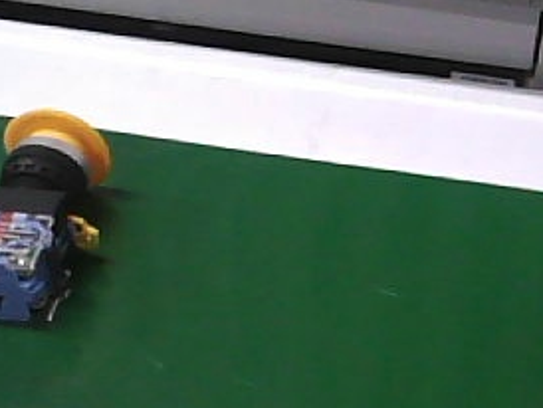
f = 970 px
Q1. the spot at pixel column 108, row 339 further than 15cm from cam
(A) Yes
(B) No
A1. (A) Yes

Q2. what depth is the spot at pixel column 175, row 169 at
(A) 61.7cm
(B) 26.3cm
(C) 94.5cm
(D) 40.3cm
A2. (D) 40.3cm

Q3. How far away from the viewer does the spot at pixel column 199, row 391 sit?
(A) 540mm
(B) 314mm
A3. (B) 314mm

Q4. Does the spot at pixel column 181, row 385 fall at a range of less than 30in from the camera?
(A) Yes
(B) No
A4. (A) Yes

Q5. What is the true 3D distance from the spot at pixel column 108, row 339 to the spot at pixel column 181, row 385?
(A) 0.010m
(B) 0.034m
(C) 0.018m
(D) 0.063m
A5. (B) 0.034m

